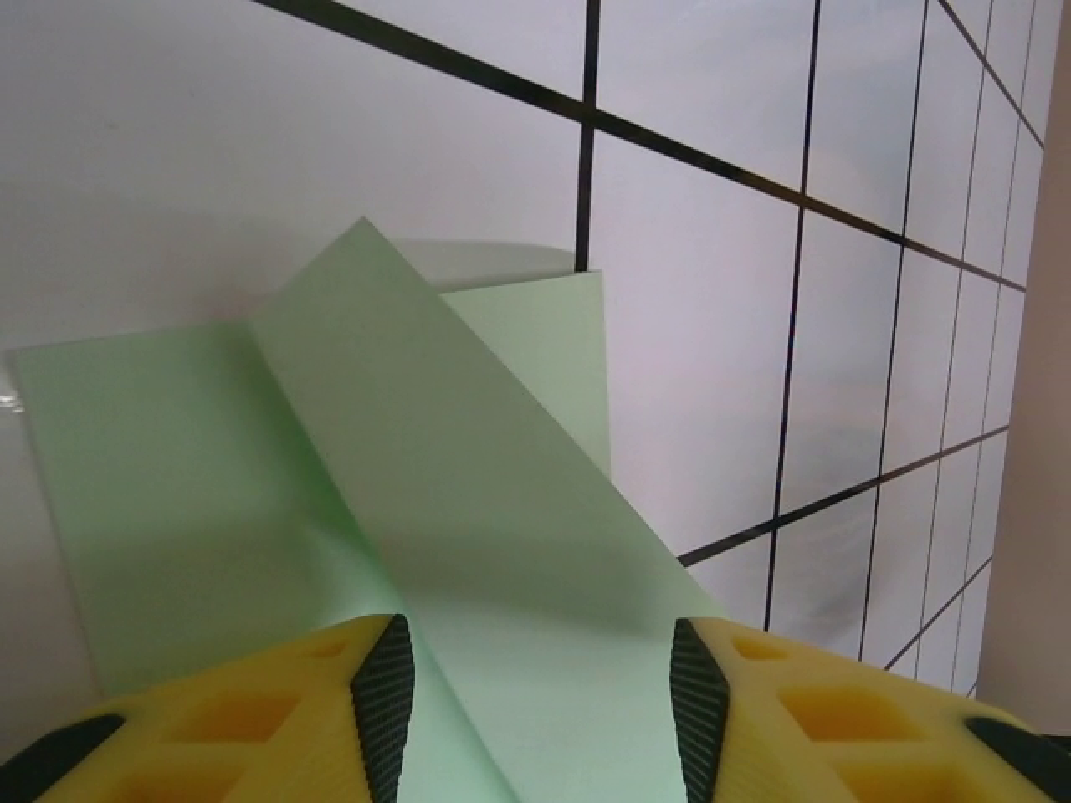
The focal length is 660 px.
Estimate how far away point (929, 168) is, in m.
0.284
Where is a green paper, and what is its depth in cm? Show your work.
Position in the image: (471, 497)
Opposite edges: (408, 604), (585, 455)
Apparent size = sqrt((585 - 408)^2 + (604 - 455)^2) = 231 px
True size ≈ 3.2 cm
Depth = focal length * true size / apparent size = 660 * 3.2 / 231 = 9.1 cm
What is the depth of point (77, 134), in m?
0.071
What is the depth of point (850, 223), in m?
0.228
